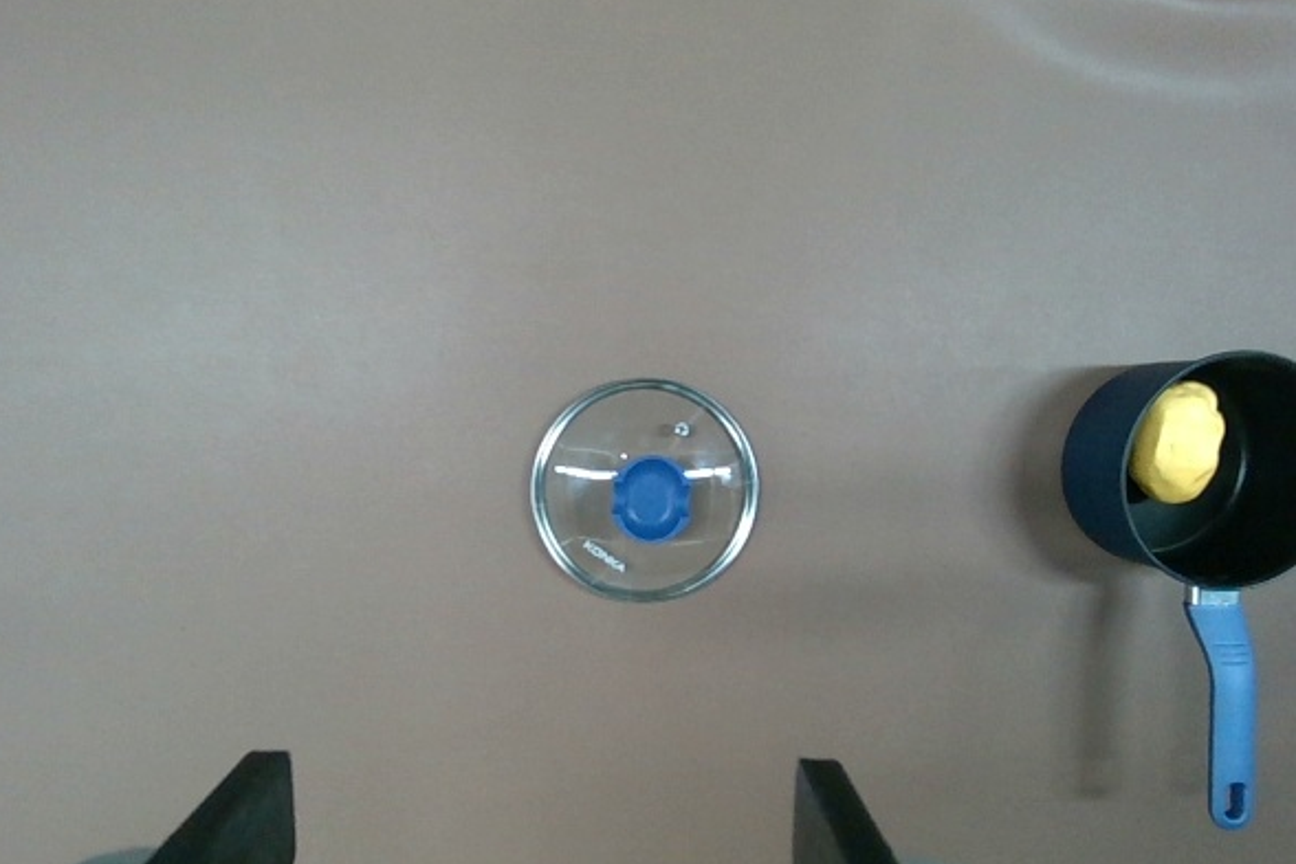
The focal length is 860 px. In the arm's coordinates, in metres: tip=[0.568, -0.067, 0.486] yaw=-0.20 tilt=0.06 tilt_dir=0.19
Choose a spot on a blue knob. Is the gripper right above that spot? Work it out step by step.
Blue knob: at (652, 486)
Going straight down, the gripper lands at: (551, 527)
Error right in the image: about 0.071 m
Error up in the image: about 0.033 m
Image right, in the arm's axes = (cos(yaw), sin(yaw)) = (cos(-0.20), sin(-0.20)) = (0.980, -0.199)
Image up, in the arm's axes = (-sin(yaw), cos(yaw)) = (0.199, 0.980)
Move = error right * image right + error up * image up = 0.071 * (0.980, -0.199) + 0.033 * (0.199, 0.980) = (0.076, 0.018) m
Goal = tip + move = (0.568, -0.067) + (0.076, 0.018) = (0.644, -0.049) m
Distance to move = sqrt(0.076^2 + 0.018^2) = 0.078 m
Lined up (within 0.02 m)? 0.078 >= 0.02, so no
